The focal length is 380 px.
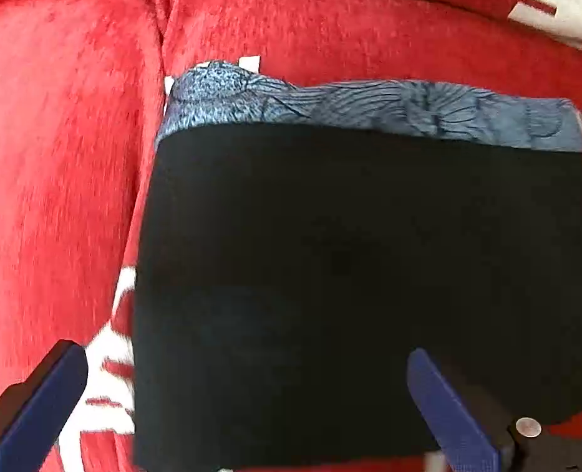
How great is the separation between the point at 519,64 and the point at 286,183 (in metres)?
0.318

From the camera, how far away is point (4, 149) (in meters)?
0.261

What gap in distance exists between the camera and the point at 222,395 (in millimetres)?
203

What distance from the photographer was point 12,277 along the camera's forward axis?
247mm

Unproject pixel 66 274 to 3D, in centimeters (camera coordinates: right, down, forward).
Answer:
(-17.0, 3.1, 25.7)

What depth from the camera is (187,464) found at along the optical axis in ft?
0.626

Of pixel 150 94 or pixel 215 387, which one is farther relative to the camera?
pixel 150 94

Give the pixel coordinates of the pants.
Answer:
(367, 287)

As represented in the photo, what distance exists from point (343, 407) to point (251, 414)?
0.053 meters

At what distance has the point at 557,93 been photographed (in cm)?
33.5

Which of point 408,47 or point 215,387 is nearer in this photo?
point 215,387

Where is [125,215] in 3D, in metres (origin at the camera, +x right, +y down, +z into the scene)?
(-0.126, -0.016, 0.273)

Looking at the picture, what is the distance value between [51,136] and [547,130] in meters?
0.382

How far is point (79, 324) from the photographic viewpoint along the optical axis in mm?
253

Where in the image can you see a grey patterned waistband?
(367, 107)

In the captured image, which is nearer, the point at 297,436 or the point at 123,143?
the point at 297,436

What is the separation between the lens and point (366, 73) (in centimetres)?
30.5

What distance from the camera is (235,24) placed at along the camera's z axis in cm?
31.0

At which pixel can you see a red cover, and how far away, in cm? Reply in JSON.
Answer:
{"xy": [5, 194], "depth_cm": 25.5}

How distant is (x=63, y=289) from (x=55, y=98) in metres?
0.171
